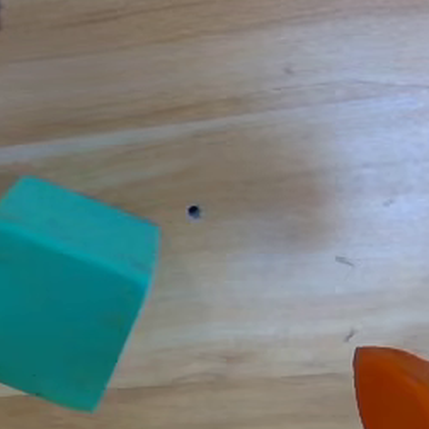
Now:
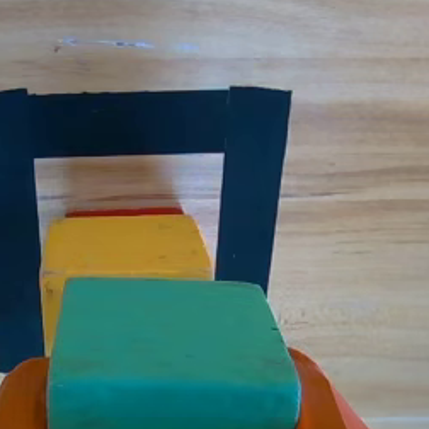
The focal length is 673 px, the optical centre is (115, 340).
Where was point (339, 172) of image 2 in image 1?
out of view
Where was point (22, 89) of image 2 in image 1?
out of view
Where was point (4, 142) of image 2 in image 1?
out of view
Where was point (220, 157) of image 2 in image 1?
out of view
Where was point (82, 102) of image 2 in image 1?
out of view
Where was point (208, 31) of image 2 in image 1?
out of view
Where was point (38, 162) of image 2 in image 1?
out of view
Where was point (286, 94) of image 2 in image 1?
out of view
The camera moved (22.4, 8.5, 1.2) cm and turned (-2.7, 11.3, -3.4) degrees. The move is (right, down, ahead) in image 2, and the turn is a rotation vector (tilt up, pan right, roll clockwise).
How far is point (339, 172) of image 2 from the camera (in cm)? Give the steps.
In image 1: out of view, so can't triangulate
Depth by eye ~ 22.4 cm
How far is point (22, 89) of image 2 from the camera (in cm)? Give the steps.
In image 1: out of view, so can't triangulate
Depth by eye ~ 20.8 cm
